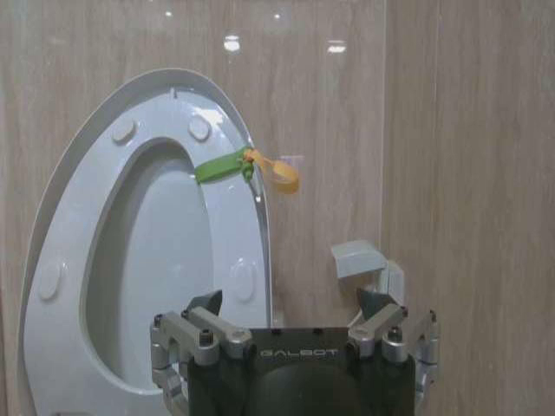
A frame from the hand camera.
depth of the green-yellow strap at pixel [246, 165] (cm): 44.3
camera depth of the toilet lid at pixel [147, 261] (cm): 49.1
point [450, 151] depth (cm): 47.3
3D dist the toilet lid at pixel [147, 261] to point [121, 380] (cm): 14.6
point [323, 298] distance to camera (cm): 78.6
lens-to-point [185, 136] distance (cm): 47.0
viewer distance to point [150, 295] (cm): 48.8
